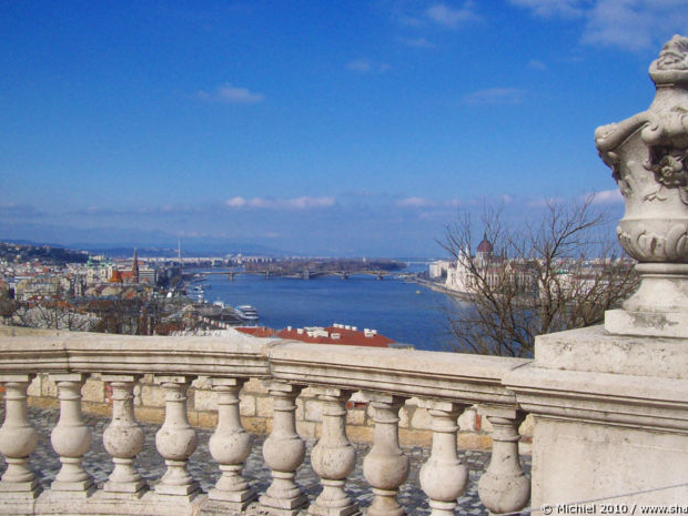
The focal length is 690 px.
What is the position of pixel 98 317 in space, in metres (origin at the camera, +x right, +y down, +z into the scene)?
(-7.60, 1.85, 21.47)

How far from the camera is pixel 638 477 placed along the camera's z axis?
6.95ft

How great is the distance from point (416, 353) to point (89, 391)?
260 inches

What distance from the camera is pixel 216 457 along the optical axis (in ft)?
9.89

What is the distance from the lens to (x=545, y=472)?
2.27 m

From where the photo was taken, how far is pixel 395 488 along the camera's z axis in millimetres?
2693

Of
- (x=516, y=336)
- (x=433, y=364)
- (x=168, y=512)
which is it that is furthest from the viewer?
(x=516, y=336)

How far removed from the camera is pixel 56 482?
10.7ft

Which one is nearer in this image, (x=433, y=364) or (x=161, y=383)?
(x=433, y=364)

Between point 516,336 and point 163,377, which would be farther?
point 516,336

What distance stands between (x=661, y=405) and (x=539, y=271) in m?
12.4

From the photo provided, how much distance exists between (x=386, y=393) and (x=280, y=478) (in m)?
0.64

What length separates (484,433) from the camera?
6646 millimetres

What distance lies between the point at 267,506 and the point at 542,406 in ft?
4.32

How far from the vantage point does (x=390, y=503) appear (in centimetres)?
270

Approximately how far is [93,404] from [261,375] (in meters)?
5.99

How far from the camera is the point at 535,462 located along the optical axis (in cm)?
230

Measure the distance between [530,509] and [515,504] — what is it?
0.17 m

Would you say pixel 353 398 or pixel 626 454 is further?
pixel 353 398

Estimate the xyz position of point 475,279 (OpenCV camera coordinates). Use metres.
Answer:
(2.85, 0.46, 14.86)

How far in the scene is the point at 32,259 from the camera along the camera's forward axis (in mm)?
29637

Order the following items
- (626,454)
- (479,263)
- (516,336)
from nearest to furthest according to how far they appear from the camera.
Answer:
1. (626,454)
2. (516,336)
3. (479,263)

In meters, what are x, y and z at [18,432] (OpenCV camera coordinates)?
(-1.53, 0.82, 3.27)
